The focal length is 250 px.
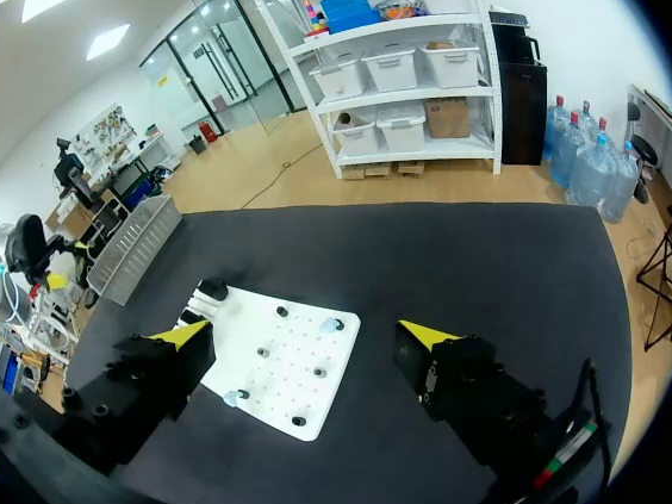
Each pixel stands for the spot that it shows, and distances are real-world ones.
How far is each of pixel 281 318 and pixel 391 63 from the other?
52.98 inches

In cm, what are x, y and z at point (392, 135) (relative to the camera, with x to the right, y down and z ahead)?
(35.9, -70.7, 140.2)

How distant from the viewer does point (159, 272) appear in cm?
49.5

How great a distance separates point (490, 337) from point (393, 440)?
0.143 m

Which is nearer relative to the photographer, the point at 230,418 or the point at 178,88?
the point at 230,418

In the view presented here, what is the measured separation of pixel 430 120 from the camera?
137.0 cm

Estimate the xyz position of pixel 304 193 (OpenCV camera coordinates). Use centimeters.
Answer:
(-23.2, -43.5, 183.4)

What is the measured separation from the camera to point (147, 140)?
10.172 feet

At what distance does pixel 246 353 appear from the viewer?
0.298m

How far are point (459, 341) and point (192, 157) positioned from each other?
15.345ft

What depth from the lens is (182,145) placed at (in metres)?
3.841

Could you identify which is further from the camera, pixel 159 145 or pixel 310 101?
pixel 159 145

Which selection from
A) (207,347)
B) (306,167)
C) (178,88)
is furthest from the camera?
(178,88)

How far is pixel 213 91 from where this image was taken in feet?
10.081

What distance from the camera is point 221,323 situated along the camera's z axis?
1.116ft

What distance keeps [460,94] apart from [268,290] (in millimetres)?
1359

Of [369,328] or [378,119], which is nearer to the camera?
[369,328]

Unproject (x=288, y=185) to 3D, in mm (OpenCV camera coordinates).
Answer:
(-379, -543, 1980)

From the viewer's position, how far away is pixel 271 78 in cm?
281.0

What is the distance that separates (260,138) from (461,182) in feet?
8.447

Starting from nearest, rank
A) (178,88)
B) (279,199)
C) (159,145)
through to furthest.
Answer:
(279,199), (178,88), (159,145)

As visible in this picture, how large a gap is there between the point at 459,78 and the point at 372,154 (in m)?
0.785

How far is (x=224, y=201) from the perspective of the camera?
85.71 inches
